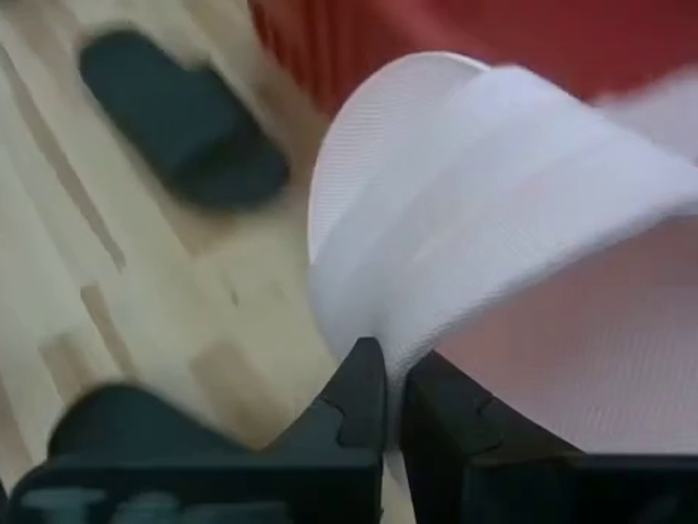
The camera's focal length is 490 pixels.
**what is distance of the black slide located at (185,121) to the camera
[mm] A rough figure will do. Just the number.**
386

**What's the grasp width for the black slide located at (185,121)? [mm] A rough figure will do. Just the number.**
89

